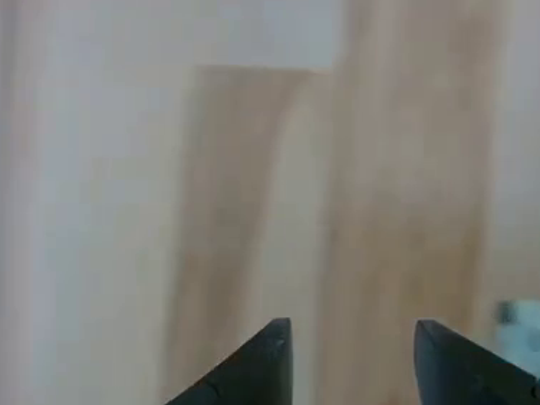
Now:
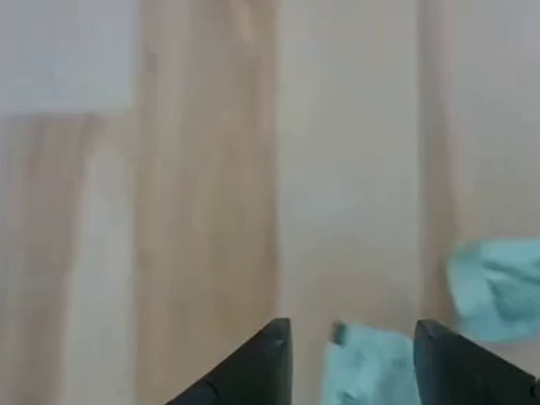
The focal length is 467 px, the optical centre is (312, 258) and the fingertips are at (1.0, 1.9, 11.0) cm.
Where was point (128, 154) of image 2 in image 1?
[325, 119]
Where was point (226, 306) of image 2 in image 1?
[417, 286]
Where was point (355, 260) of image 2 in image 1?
out of view
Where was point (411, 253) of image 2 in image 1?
out of view
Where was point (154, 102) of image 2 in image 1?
[360, 63]
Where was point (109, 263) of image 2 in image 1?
[297, 231]
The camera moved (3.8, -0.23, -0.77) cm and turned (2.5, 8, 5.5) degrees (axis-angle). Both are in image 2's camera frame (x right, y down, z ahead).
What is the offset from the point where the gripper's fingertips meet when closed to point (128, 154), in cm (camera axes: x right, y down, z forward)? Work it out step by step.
Match in image 1: (325, 119)
Lens distortion: small
Without the rotation = (325, 119) rotated by (-2.5, -8, -5.5) degrees = (247, 142)
Disparity in x = 247 - 128 = 119 px
Pixels from centre = 247 - 312 = -65 px
Depth = (focal length * move right - pixels from centre * move ahead) / disparity = (467 * 3.8 - (-65) * (-0.77)) / 119 = (1774.6 - 50.05) / 119 = 1724.55 / 119 = 14.5 cm
Right of the camera = (x - centre x) * depth / focal length = (128 - 312) * 14.5 / 467 = -5.7 cm
Down from the camera = (y - centre y) * depth / focal length = (154 - 258) * 14.5 / 467 = -3.2 cm
Offset = (right, down, depth) - fingertips = (-5.7, -3.2, 14.5) - (1.0, 1.9, 11.0) = (-6.7, -5.1, 3.5) cm
Would closing now pinch that exact spot? no
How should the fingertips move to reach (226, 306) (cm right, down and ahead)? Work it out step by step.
Match in image 1: (417, 286)
Lens distortion: small
Without the rotation = (417, 286) rotated by (-2.5, -8, -5.5) degrees = (354, 299)
Disparity in x = 354 - 226 = 128 px
Pixels from centre = 354 - 312 = 42 px
Depth = (focal length * move right - pixels from centre * move ahead) / disparity = (467 * 3.8 - 42 * (-0.77)) / 128 = (1774.6 - (-32.34)) / 128 = 1806.94 / 128 = 14.1 cm
Right of the camera = (x - centre x) * depth / focal length = (226 - 312) * 14.1 / 467 = -2.6 cm
Down from the camera = (y - centre y) * depth / focal length = (306 - 258) * 14.1 / 467 = 1.4 cm
Offset = (right, down, depth) - fingertips = (-2.6, 1.4, 14.1) - (1.0, 1.9, 11.0) = (-3.6, -0.5, 3.1) cm
Would closing now pinch that exact spot? no
